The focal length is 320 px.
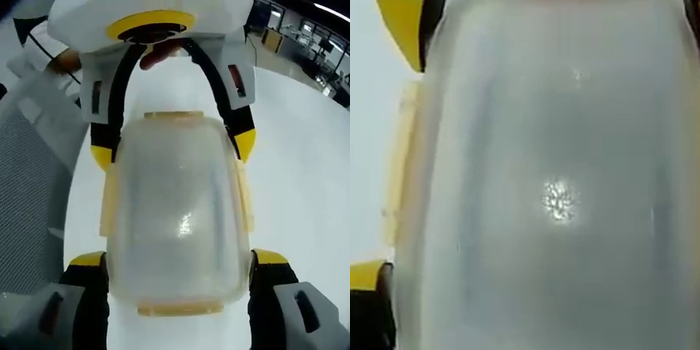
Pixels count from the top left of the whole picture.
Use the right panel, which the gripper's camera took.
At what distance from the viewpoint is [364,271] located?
3.86 inches

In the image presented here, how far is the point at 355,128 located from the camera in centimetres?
20.9

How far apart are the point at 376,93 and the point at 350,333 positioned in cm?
18.4

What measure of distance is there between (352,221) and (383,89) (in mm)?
94

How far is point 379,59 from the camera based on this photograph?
0.22 metres

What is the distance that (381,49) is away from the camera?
222 mm

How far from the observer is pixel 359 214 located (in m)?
0.19

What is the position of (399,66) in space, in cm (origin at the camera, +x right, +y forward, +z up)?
(-9.3, 21.4, 7.4)

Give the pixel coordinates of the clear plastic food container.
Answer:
[555, 187]

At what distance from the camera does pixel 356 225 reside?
0.19 meters

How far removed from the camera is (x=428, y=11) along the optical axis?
114mm

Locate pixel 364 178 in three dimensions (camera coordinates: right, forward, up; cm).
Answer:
(-10.7, 19.9, -0.6)

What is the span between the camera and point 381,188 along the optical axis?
0.640 feet
